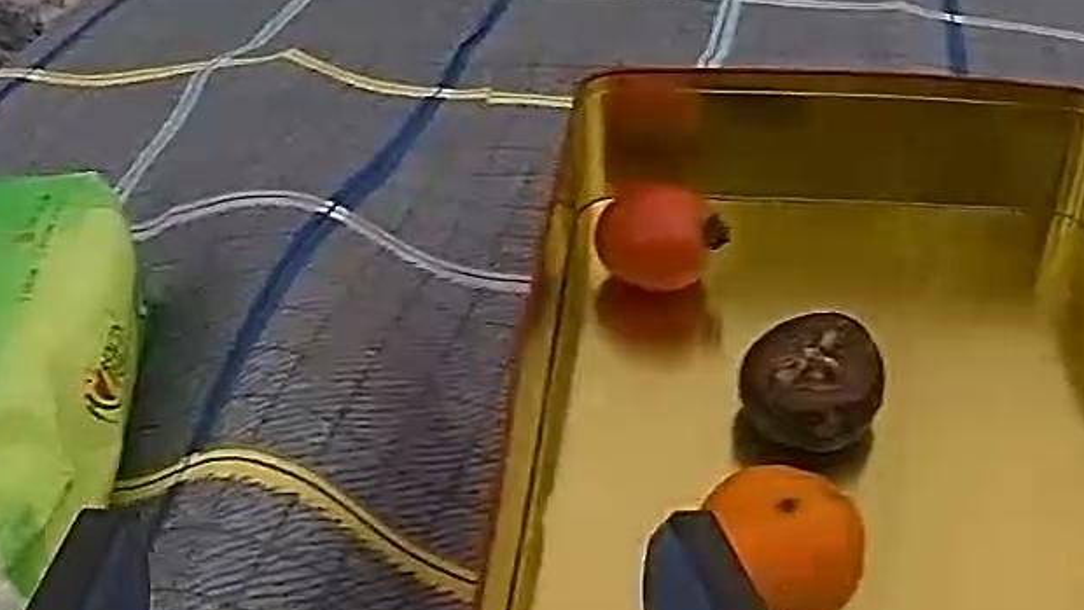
In image coordinates where y increases downward, which object has the smaller y value: the red fruit at [660, 233] or the dark brown fruit at [815, 376]?
the red fruit

After turning the picture upside down, would the dark brown fruit at [815, 376] end up nearer the top edge than the orange fruit at [796, 533]?
no

